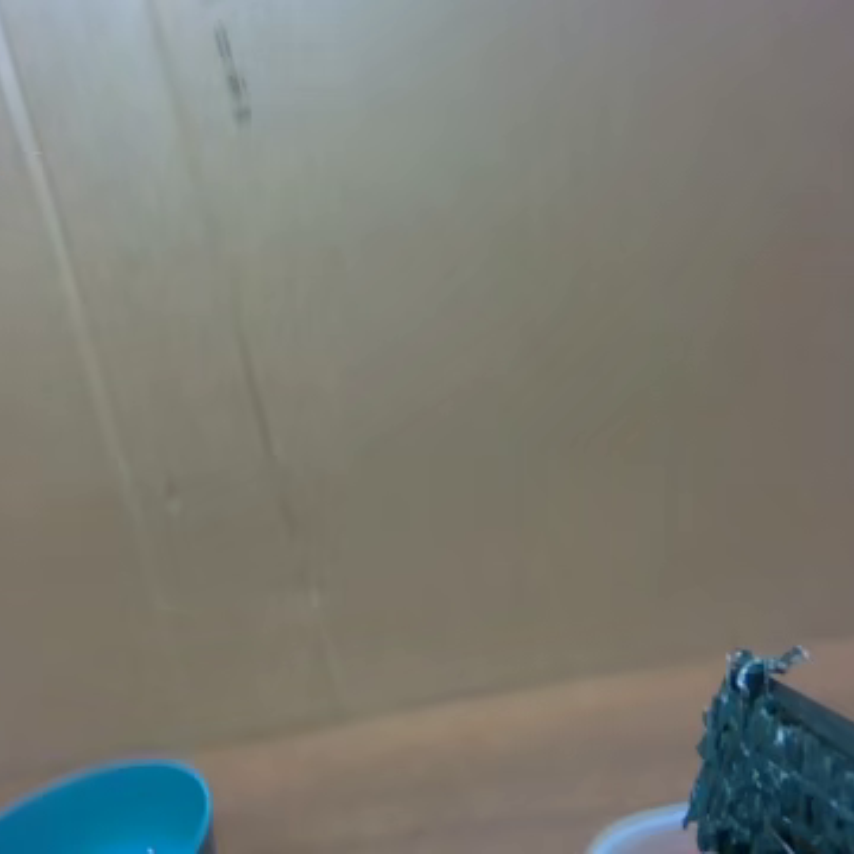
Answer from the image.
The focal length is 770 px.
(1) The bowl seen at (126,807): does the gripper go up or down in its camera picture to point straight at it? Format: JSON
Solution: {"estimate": "down"}
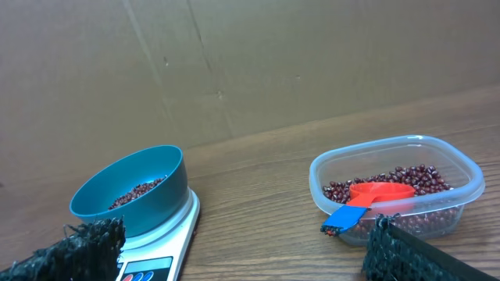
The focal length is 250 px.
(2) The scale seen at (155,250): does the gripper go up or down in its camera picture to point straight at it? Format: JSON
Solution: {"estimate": "down"}
